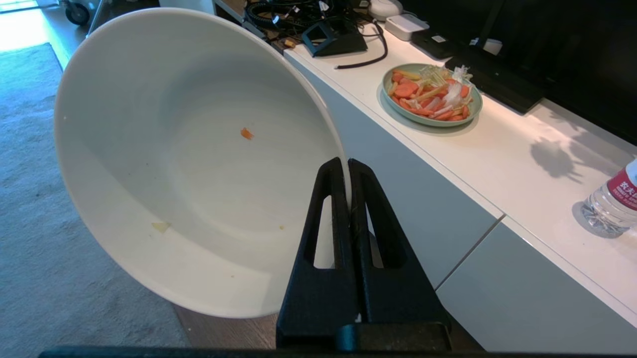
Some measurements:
Input: What's the camera depth reading for the spot at pixel (136, 291)?
Output: 757 mm
Input: Depth reading at the spot at pixel (480, 199)?
Output: 502 mm
Input: how far the spot at pixel (480, 199) from the spot at pixel (136, 291)
Output: 769 mm
Input: Find the depth of the spot at pixel (525, 297).
Output: 499 mm
Input: Depth to the spot at pixel (478, 220), please.
Output: 509 mm
Input: What's the camera's distance to the spot at pixel (43, 263)?
Output: 782 mm
Input: How much distance separates the camera from the spot at pixel (464, 53)?
Output: 748 mm
Input: Tell me the distance from the viewpoint to the spot at pixel (495, 28).
Output: 733 mm
